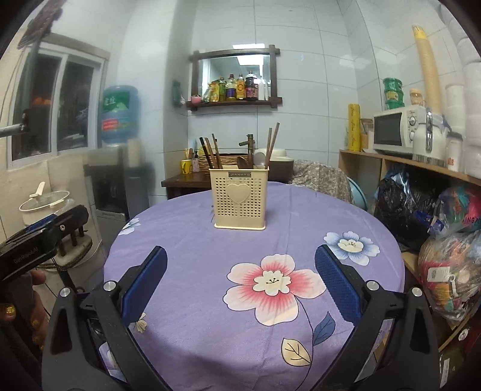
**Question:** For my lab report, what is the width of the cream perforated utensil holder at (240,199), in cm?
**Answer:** I'd put it at 12.9 centimetres.

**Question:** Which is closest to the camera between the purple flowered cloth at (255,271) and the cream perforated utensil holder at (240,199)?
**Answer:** It's the purple flowered cloth.

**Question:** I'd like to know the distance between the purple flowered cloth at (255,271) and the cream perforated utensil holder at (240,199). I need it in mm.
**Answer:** Straight line: 188 millimetres.

